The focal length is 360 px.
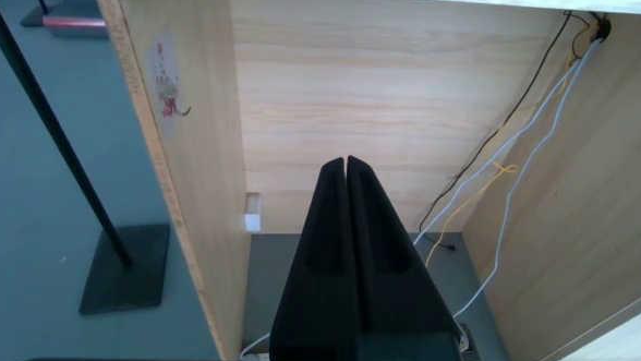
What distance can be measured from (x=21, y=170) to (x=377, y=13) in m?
1.244

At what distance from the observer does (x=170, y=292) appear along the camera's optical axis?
1.002 metres

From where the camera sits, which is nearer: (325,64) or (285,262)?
(325,64)

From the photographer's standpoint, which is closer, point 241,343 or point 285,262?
point 241,343

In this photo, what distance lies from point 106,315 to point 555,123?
1.218m

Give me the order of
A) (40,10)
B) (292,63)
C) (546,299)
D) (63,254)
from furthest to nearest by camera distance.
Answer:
(40,10)
(63,254)
(546,299)
(292,63)

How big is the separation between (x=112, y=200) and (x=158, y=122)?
1051mm

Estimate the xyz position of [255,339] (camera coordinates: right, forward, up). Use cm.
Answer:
(-17.4, 97.4, -43.1)

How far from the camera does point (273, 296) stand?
3.474 feet

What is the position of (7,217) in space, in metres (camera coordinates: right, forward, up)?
(-0.947, 1.099, -0.112)

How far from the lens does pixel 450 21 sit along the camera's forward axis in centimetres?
73.9

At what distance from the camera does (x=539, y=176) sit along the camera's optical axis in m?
0.883

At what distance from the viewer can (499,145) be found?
976 mm

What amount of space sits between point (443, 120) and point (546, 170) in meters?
0.267

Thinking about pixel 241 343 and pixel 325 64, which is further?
pixel 241 343

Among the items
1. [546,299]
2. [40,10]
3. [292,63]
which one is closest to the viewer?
[292,63]

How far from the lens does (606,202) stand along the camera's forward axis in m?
0.714

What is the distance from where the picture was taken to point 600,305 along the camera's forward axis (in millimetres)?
730

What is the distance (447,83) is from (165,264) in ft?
2.967

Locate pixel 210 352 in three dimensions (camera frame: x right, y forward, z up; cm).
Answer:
(-27.9, 92.3, -44.2)

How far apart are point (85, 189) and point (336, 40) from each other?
635mm

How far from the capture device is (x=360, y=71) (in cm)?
79.9

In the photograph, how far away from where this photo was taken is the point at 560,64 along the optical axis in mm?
802
